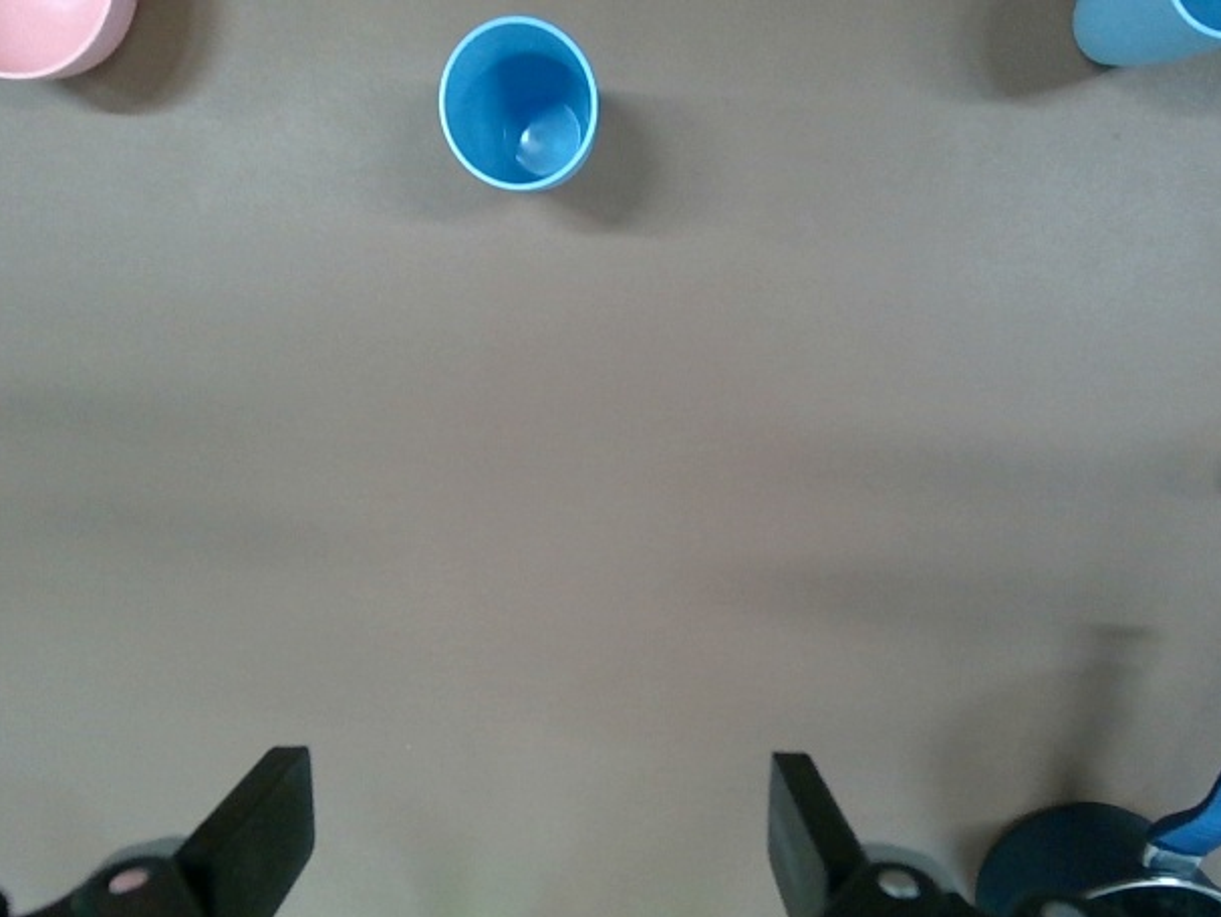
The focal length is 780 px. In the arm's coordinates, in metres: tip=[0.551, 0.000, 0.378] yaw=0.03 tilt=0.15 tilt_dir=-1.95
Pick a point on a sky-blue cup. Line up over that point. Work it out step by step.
Sky-blue cup: at (520, 91)
Spot straight below the gripper: (611, 434)
Offset right in the image ~ -0.051 m
Offset up in the image ~ 0.210 m
Image right, in the arm's axes = (cos(yaw), sin(yaw)) = (cos(0.03), sin(0.03)) = (1.000, 0.030)
Image up, in the arm's axes = (-sin(yaw), cos(yaw)) = (-0.030, 1.000)
Move = offset right * image right + offset up * image up = -0.051 * (1.000, 0.030) + 0.210 * (-0.030, 1.000) = (-0.057, 0.208) m
New position = tip + move = (0.551, 0.000) + (-0.057, 0.208) = (0.494, 0.208) m
Distance to move = sqrt((-0.057)**2 + 0.208**2) = 0.216 m
Lined up already (within 0.02 m)? 0.216 >= 0.02, so no
